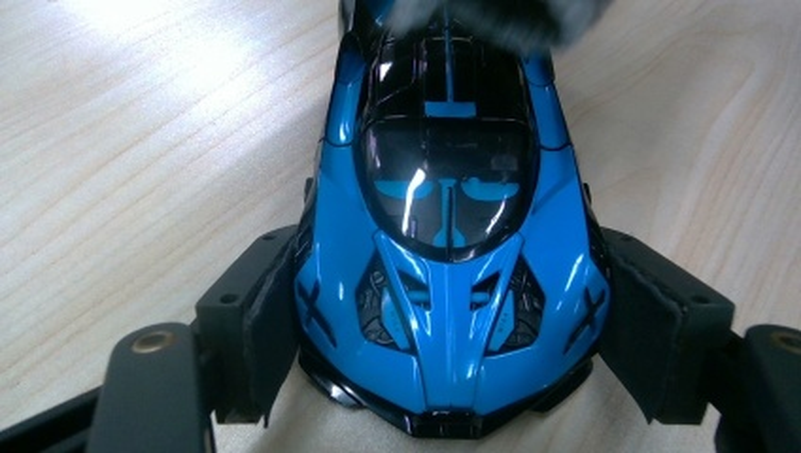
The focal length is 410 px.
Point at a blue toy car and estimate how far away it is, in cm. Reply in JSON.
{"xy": [452, 278], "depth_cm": 7.6}
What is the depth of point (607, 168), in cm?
13.0
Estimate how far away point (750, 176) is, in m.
0.129
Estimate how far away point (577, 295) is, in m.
0.076
